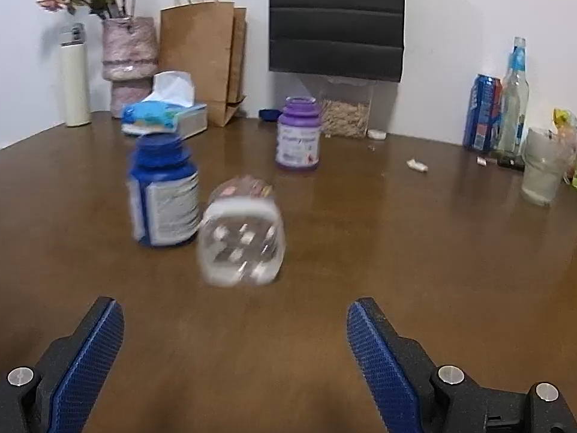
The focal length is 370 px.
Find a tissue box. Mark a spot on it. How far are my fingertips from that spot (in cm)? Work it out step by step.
Where the fingertips would meet: at (239, 303), depth ≈ 12.9 cm
Tissue box: at (143, 118), depth ≈ 65.4 cm
Ahead = object depth - fingertip depth = 65.4 - 12.9 = 52.5 cm
Right of the fingertips ≈ -17.3 cm
Down from the fingertips ≈ -19.1 cm
Distance = sqrt(ahead^2 + right^2 + down^2) = sqrt(52.5^2 + (-17.3)^2 + (-19.1)^2) = 58.5 cm
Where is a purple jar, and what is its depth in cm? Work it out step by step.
Location: (299, 123)
Edges: (296, 169), (301, 97)
Size in pixels = sqrt((301 - 296)^2 + (169 - 97)^2) = 72 px
True size ≈ 10.1 cm
Depth = focal length * true size / size in pixels = 370 * 10.1 / 72 = 51.9 cm
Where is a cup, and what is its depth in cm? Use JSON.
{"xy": [546, 155], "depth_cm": 40.6}
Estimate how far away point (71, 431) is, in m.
0.07
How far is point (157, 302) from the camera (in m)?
0.27
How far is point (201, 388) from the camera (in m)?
0.20
